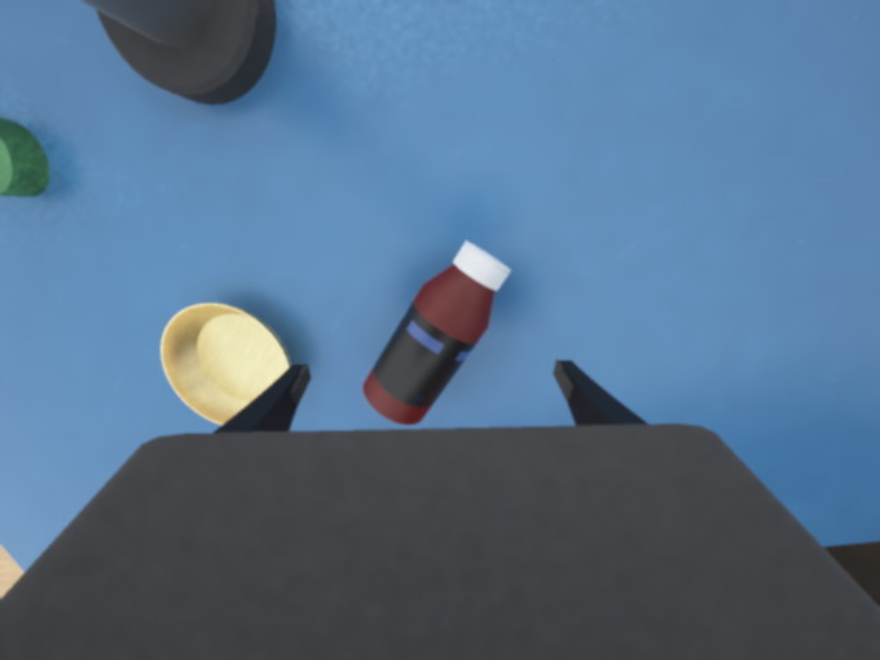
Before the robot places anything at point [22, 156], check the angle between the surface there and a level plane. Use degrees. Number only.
90
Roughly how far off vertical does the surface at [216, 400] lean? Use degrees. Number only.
38
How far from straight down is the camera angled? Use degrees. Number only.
19
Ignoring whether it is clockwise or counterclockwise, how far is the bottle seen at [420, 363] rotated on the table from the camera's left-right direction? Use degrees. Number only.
58
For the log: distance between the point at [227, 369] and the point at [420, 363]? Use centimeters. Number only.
16.4
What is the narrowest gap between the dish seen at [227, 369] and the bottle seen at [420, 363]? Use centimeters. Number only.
5.3
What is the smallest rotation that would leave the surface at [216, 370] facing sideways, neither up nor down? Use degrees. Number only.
90
